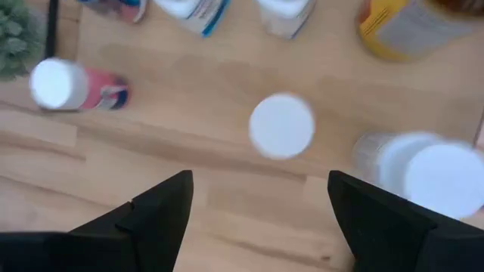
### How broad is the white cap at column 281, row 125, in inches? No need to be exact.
Just about 2 in.

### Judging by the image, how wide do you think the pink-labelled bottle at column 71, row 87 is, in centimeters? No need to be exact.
That'd be about 4 cm.

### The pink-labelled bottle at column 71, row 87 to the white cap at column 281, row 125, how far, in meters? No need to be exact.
Estimated: 0.16 m.

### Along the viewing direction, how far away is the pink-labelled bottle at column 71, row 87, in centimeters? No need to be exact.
The depth is 19 cm.

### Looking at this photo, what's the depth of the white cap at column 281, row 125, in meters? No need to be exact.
Close to 0.17 m.

